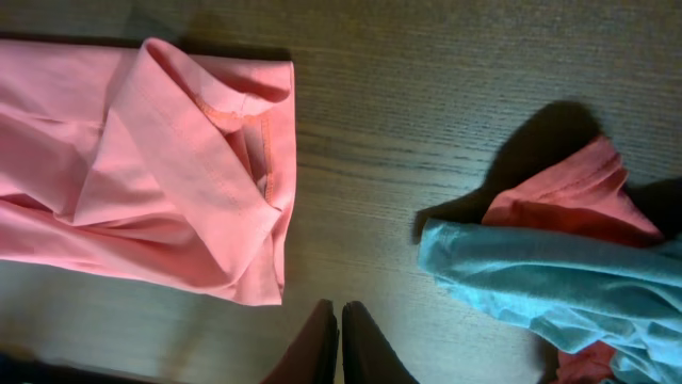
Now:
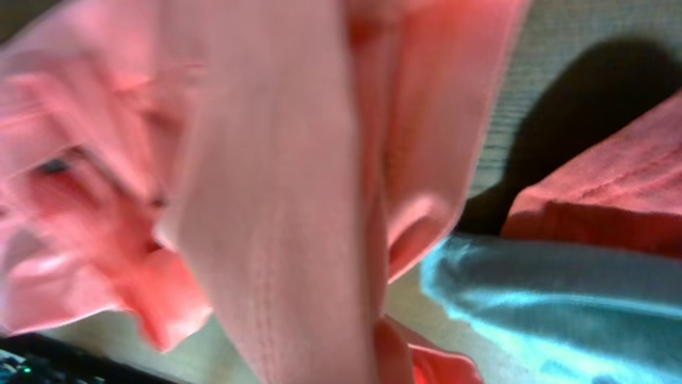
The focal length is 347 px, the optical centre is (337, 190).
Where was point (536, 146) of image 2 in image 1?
[509, 163]
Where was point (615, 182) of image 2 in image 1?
[560, 189]
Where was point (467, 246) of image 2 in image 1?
[457, 232]
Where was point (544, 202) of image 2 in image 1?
[512, 200]
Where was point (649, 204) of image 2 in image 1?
[578, 203]
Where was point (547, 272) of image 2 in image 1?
[514, 247]
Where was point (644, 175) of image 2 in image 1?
[577, 186]
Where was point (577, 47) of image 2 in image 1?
[542, 102]
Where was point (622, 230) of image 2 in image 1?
[558, 219]
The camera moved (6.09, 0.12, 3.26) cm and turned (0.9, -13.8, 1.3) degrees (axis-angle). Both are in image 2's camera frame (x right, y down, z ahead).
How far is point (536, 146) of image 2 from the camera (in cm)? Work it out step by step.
In image 1: (509, 163)
Lens distortion: small
With the camera's turn undone = (509, 163) rotated by (-0.9, 13.8, -1.3) degrees = (629, 159)
Disparity in x = 629 - 536 = 93 px
Pixels from centre = 629 - 337 = 292 px
Depth = (focal length * move right - pixels from centre * move ahead) / disparity = (347 * 6.09 - 292 * 3.26) / 93 = (2113.23 - 951.92) / 93 = 1161.31 / 93 = 12.5 cm
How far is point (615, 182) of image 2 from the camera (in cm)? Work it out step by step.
In image 1: (560, 189)
Lens distortion: small
With the camera's turn undone = (560, 189) rotated by (-0.9, 13.8, -1.3) degrees = (703, 188)
Disparity in x = 703 - 615 = 88 px
Pixels from centre = 703 - 337 = 366 px
Depth = (focal length * move right - pixels from centre * move ahead) / disparity = (347 * 6.09 - 366 * 3.26) / 88 = (2113.23 - 1193.16) / 88 = 920.07 / 88 = 10.5 cm
